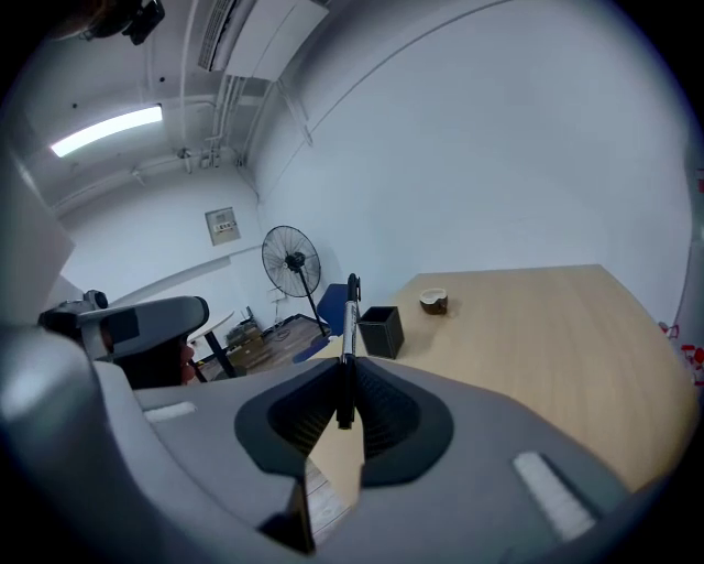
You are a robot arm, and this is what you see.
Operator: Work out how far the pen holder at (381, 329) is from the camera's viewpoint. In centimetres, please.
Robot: The camera is 41.0 centimetres from the pen holder at (381, 329).
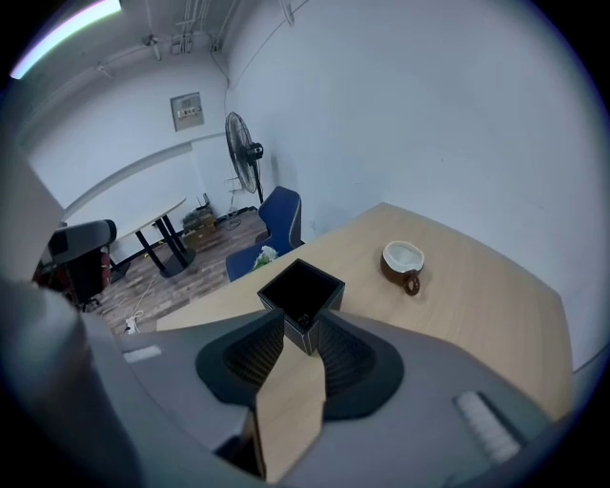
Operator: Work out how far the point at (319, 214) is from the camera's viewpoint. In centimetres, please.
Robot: The camera is 119.3 centimetres from the point at (319, 214).
